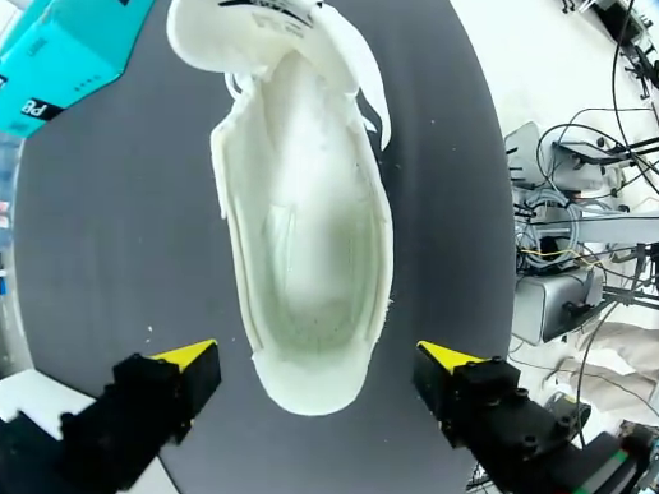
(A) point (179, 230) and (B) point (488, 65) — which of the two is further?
(B) point (488, 65)

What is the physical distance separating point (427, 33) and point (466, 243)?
22.4 centimetres

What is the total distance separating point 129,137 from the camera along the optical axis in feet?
0.672

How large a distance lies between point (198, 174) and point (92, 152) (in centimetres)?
16.5

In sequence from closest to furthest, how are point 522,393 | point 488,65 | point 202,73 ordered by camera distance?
1. point 522,393
2. point 202,73
3. point 488,65

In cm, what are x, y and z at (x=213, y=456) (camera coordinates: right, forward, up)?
(-12.5, 21.2, -23.5)

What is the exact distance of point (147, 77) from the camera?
204 millimetres

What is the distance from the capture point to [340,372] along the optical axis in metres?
0.110

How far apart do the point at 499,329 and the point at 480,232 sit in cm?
9.6

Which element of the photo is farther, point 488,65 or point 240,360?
point 488,65

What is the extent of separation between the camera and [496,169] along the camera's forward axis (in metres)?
0.210

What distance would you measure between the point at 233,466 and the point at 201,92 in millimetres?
397

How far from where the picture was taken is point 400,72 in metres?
0.206

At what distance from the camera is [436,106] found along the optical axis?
0.208 metres

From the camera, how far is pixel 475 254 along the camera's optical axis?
0.690ft

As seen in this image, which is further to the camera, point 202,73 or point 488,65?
point 488,65

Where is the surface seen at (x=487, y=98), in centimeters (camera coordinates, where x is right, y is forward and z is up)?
(16.3, 20.9, 15.0)

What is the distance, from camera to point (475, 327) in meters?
0.211

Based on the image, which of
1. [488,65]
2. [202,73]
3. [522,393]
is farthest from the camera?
[488,65]

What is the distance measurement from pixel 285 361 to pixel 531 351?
141.6 cm

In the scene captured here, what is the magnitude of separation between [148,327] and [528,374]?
5.026 feet

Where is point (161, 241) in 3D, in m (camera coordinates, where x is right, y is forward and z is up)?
(-0.149, 0.207, 0.005)

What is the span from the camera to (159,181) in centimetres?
20.6
